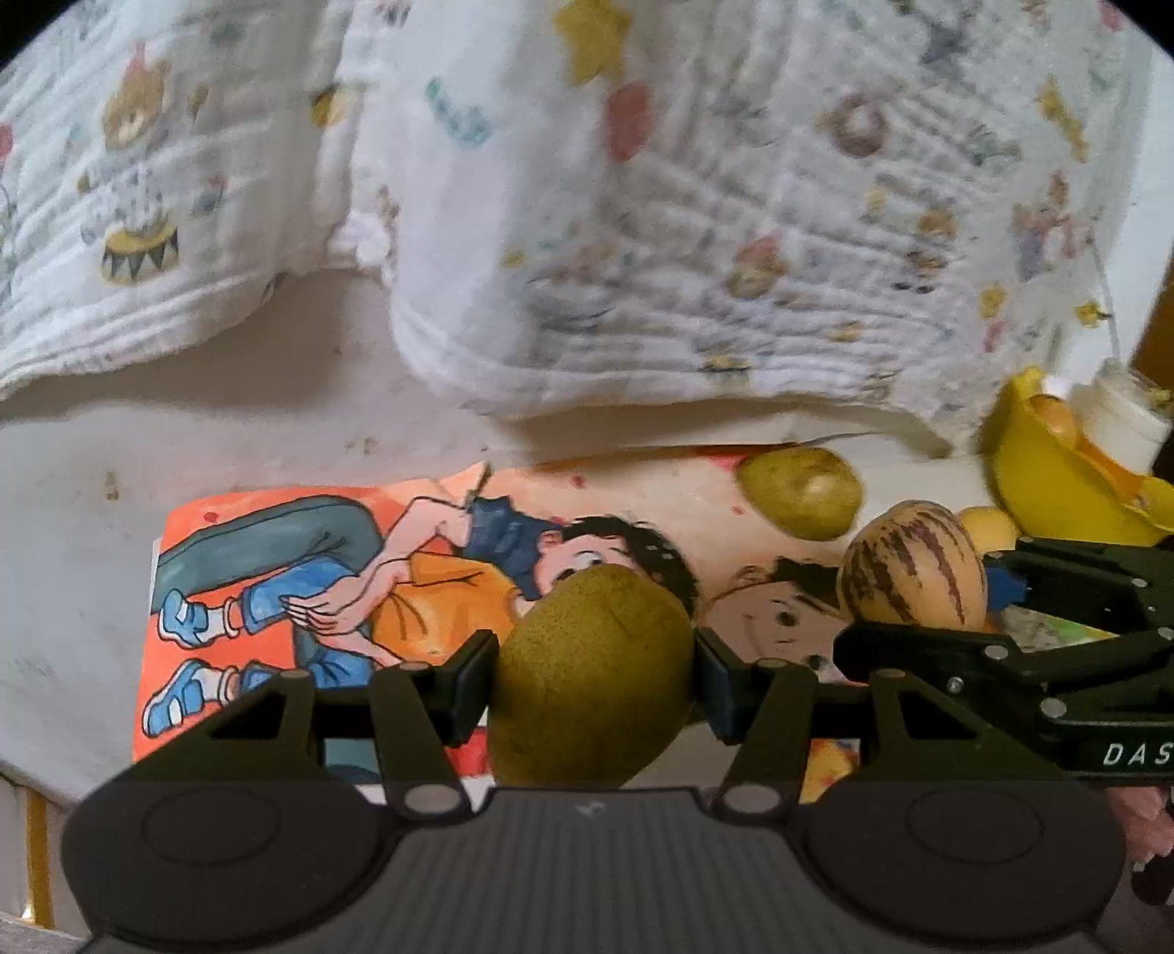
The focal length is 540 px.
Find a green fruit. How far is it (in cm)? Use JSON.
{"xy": [593, 677], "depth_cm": 12.1}
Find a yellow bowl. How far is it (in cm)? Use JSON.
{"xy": [1057, 492], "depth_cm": 29.5}
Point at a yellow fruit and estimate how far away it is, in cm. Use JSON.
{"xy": [910, 568], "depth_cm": 13.4}
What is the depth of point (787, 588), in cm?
27.3
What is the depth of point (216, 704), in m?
0.160
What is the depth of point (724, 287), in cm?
21.0
